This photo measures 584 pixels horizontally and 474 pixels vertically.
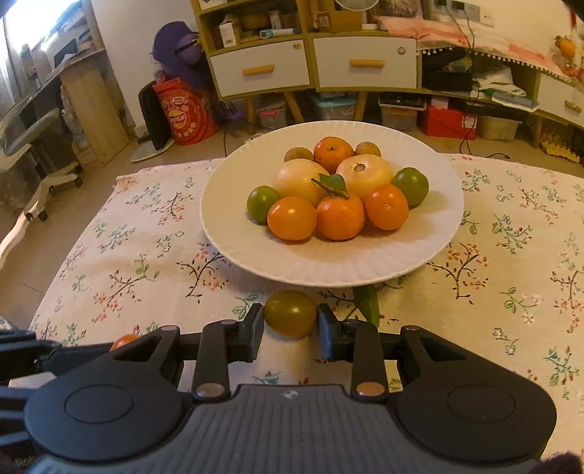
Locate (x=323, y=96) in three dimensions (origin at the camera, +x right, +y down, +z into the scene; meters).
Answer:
(0.130, -0.594, 0.940)

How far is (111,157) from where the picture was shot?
1366 mm

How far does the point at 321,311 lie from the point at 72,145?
189.0 centimetres

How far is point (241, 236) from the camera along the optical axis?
188 mm

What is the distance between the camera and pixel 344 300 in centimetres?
17.9

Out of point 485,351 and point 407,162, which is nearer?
point 485,351

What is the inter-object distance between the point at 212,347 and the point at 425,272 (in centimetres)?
15.5

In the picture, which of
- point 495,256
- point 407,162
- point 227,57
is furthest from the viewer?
point 227,57

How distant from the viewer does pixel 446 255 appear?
181 millimetres

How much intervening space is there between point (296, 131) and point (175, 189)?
6.23 inches

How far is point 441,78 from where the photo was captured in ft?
2.331

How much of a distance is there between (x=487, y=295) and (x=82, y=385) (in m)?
0.219

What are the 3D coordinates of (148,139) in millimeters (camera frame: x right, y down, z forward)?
(-856, -654, 1384)

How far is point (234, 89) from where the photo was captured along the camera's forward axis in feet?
2.999

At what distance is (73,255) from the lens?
259mm

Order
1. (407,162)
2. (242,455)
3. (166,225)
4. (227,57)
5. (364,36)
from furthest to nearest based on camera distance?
(227,57) → (364,36) → (166,225) → (407,162) → (242,455)

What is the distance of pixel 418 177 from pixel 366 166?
44 millimetres

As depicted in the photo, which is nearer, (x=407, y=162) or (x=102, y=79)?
(x=407, y=162)

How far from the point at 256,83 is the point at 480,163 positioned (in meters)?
0.893

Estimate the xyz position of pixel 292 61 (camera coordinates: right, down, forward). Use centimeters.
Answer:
(1.1, -66.0, 80.0)

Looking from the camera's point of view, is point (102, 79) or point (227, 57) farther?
point (102, 79)

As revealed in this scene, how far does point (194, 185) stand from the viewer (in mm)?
305

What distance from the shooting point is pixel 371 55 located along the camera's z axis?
0.729 meters
